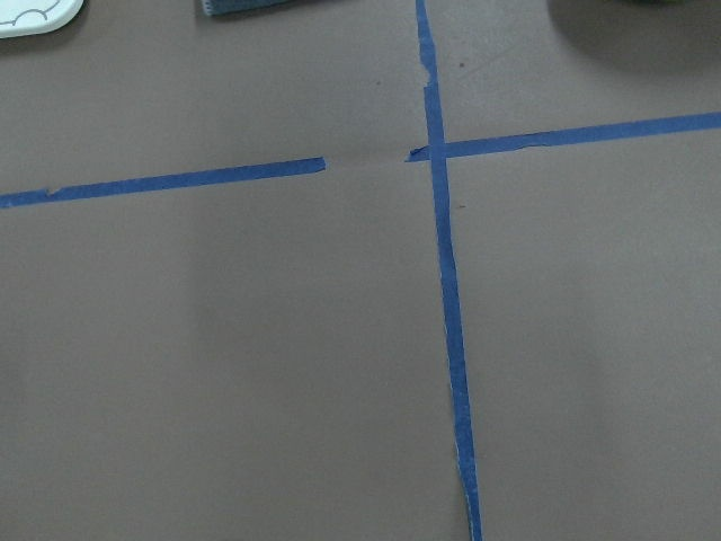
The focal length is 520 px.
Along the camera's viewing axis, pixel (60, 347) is 34 cm out.
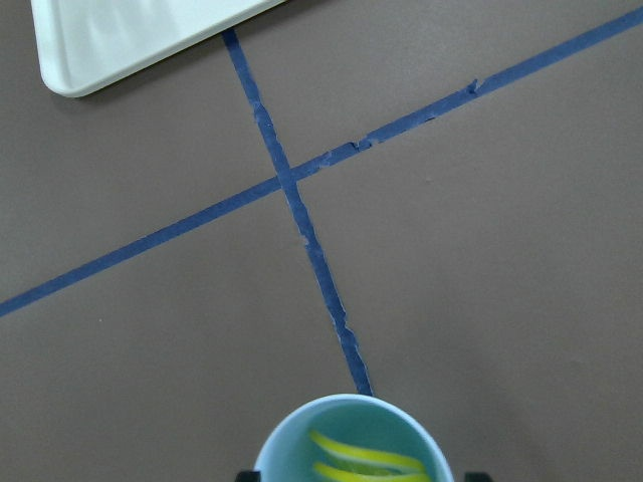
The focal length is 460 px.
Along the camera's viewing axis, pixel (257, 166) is 31 cm out.
